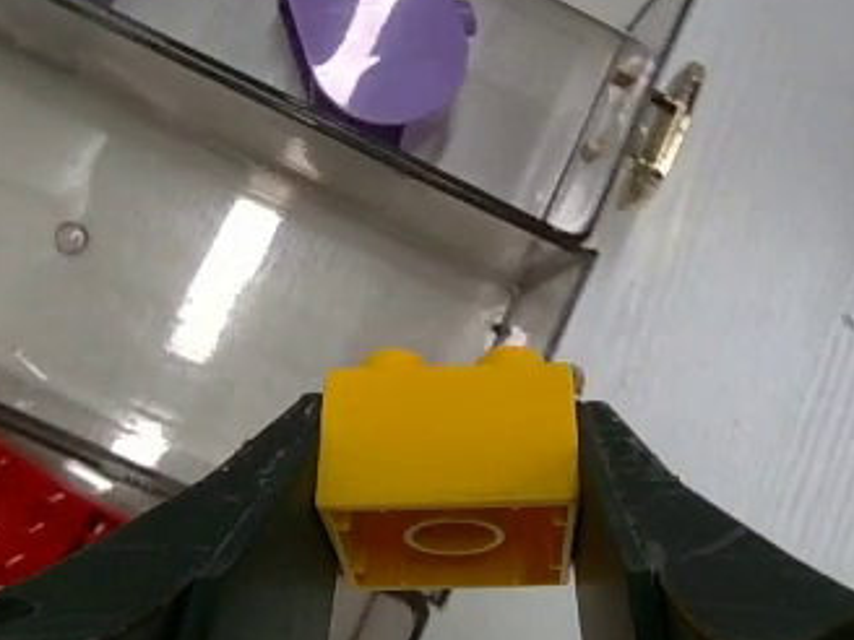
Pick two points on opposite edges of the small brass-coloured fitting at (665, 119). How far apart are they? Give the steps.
Actual size ≈ 3.7 cm
Edge pixels: (632, 204), (688, 64)
Size in pixels = √((688 - 632)² + (204 - 64)²) = 151 px
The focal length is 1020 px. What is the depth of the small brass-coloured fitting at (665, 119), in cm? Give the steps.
Depth = focal length · actual size / size in pixels = 1020 · 3.7 / 151 = 25.0 cm
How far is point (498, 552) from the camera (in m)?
0.14
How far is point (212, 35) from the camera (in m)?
0.27
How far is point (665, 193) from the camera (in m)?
0.28
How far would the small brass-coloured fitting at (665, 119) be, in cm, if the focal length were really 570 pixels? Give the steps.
Depth = focal length · actual size / size in pixels = 570 · 3.7 / 151 = 14.0 cm
